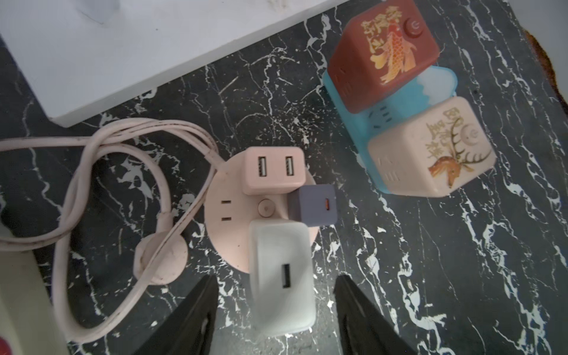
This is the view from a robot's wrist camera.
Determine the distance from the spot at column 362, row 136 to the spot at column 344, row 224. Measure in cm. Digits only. 8.6
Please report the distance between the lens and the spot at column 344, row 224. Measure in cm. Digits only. 20.3
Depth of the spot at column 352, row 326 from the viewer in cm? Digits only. 7.2
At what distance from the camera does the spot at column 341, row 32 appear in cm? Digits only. 24.1
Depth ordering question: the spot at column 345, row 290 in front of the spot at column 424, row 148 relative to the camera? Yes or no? Yes
